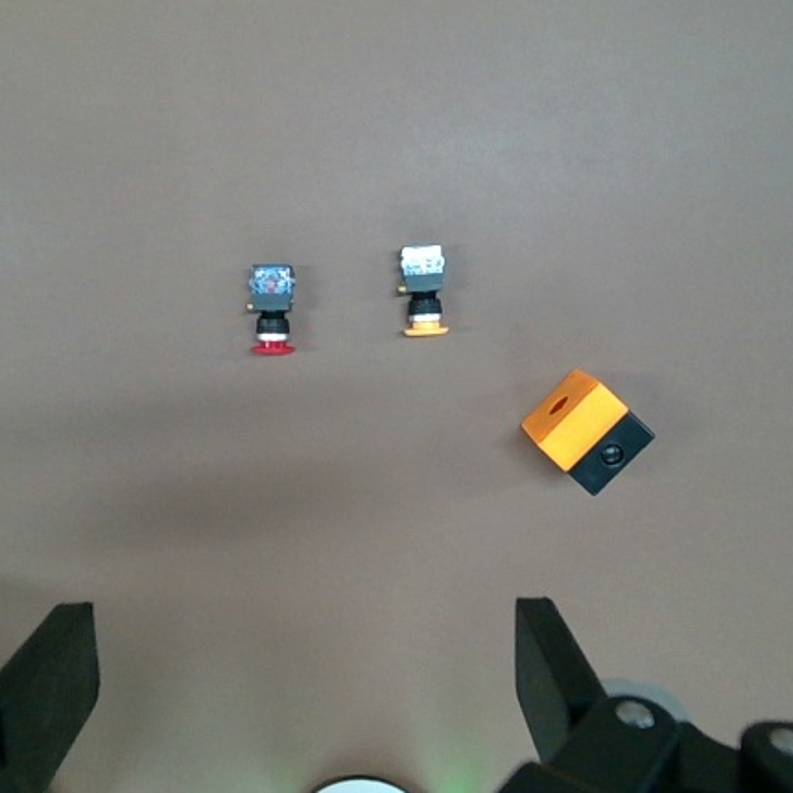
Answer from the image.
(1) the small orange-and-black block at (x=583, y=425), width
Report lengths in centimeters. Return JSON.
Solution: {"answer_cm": 8.4}
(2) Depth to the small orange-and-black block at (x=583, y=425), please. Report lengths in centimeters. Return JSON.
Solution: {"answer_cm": 57.3}
